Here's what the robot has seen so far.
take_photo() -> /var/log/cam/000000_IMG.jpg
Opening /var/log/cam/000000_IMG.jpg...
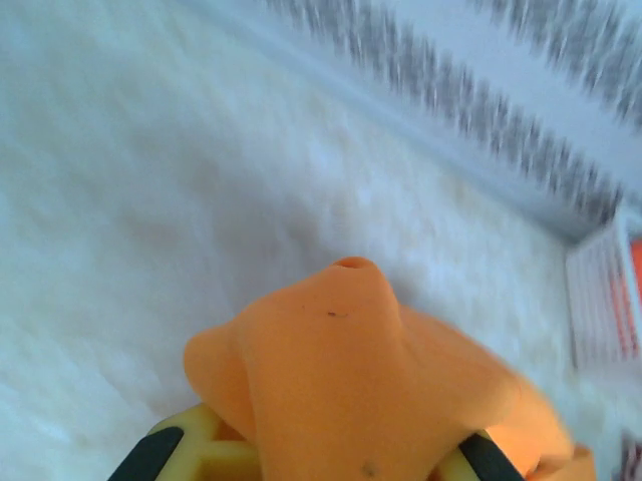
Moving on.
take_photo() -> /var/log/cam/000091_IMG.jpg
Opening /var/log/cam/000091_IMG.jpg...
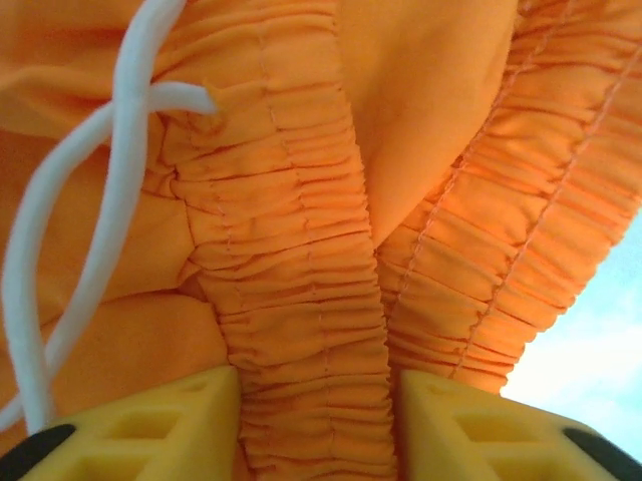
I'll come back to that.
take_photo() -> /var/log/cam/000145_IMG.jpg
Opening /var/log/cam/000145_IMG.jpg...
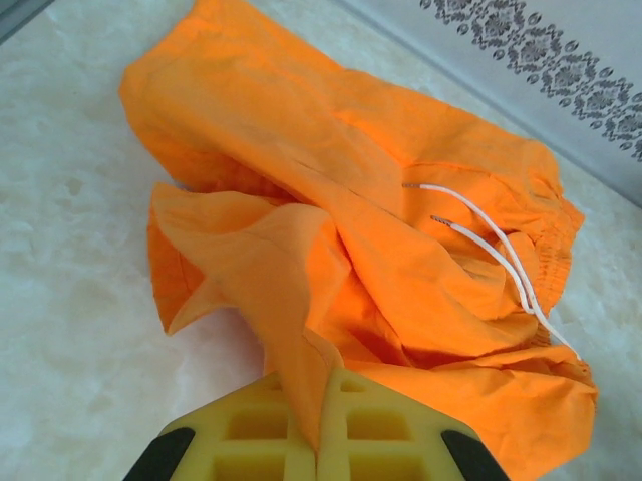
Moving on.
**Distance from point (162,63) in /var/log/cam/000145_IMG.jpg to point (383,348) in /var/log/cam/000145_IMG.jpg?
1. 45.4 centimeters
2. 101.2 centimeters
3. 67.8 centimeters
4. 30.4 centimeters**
4

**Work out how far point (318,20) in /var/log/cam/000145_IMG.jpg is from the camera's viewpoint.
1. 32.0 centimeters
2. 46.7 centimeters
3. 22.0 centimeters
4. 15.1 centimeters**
2

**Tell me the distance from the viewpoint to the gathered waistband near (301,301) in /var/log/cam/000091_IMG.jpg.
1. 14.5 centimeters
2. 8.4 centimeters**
2

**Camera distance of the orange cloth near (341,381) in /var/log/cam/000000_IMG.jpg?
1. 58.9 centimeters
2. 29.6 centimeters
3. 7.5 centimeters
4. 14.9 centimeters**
3

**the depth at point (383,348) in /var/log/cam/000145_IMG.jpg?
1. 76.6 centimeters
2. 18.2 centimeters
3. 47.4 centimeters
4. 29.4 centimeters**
4

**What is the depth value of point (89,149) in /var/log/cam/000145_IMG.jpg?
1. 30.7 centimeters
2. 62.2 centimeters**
1

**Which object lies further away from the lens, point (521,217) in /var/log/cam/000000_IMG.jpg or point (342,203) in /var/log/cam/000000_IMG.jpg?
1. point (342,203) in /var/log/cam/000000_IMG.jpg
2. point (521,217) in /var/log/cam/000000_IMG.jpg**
2

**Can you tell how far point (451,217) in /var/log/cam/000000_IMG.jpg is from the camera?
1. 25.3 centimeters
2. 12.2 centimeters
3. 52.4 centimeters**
3

